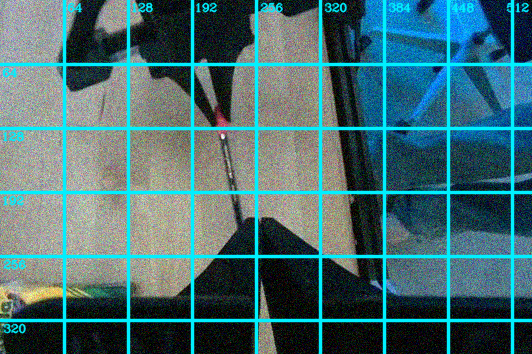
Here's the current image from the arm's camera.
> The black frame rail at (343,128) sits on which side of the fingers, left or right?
With respect to the fingers, the black frame rail at (343,128) is located on the right.
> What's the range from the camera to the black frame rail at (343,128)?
The distance between the lens and the black frame rail at (343,128) is 32.7 cm.
